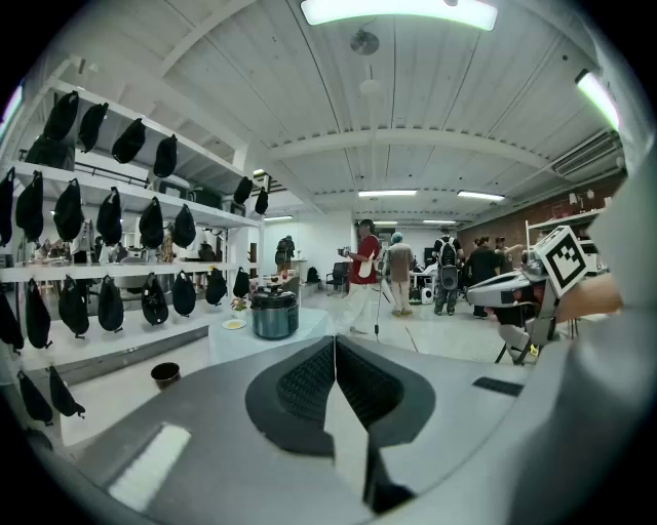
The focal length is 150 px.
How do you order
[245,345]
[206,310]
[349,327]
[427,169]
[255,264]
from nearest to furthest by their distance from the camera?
1. [245,345]
2. [206,310]
3. [255,264]
4. [349,327]
5. [427,169]

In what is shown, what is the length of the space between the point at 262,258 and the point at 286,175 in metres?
2.16

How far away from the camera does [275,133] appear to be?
186.3cm

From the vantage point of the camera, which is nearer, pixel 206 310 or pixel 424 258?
pixel 206 310

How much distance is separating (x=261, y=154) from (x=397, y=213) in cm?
456.5

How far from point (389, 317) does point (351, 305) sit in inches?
48.62

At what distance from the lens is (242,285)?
1.25 metres

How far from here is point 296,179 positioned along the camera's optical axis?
3237 millimetres

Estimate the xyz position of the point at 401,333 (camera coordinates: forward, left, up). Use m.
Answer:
(2.087, -1.070, -1.095)

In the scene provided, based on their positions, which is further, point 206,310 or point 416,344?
point 416,344

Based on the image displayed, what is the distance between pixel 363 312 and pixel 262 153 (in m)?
2.93

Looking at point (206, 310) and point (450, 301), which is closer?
point (206, 310)

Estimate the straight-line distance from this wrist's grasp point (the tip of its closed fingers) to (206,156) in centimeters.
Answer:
146.6

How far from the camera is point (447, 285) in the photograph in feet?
8.47

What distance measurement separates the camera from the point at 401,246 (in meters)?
2.74

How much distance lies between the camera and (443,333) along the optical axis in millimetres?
1921

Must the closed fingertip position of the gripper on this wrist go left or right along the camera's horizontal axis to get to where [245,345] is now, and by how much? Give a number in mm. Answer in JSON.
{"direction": "left", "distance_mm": 456}

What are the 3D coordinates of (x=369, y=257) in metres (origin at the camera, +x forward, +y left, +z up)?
(1.893, -0.478, 0.040)

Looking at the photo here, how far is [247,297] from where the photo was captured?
196.3 centimetres

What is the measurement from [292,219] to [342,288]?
9.859ft

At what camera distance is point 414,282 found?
3.93 meters

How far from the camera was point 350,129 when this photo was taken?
1810 millimetres

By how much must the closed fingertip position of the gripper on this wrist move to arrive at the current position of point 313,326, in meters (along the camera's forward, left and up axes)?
(0.829, 0.115, -0.364)

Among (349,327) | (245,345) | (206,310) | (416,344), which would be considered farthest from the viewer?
(349,327)

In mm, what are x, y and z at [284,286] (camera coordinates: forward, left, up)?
(2094, 635, -356)

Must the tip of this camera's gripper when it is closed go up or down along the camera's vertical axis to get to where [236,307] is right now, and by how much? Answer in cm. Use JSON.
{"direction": "down", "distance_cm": 26.3}

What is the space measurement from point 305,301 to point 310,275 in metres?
1.47
